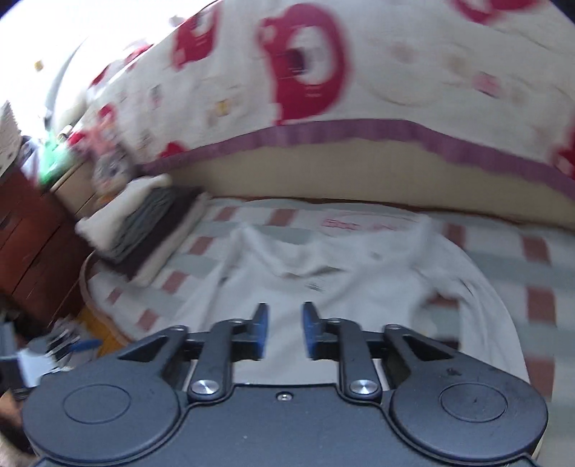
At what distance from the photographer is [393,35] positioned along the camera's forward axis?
30.6cm

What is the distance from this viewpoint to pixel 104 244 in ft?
1.874

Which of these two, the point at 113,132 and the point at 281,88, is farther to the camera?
the point at 113,132

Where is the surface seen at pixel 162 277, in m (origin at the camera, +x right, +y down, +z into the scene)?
(-0.337, 0.074, 0.700)

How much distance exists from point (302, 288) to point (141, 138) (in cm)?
79.5

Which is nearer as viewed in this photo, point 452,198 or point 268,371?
point 268,371

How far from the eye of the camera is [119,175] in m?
0.899

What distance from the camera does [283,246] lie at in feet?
1.832

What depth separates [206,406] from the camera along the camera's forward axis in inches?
2.03

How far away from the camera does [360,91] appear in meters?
0.410

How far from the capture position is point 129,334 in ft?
1.947

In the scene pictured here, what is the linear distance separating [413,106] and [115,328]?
88.2 centimetres

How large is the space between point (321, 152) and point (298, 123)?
114 mm

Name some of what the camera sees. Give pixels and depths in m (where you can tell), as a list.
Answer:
- checked rug [532,273]
- red-bear quilt [306,90]: 0.440 m
- brown dresser [32,248]

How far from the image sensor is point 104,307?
70.9 centimetres

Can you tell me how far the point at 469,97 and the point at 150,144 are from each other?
3.112 ft

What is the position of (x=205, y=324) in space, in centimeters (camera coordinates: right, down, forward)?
(-16.2, 15.2, 53.0)

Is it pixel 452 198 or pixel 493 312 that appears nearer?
pixel 493 312
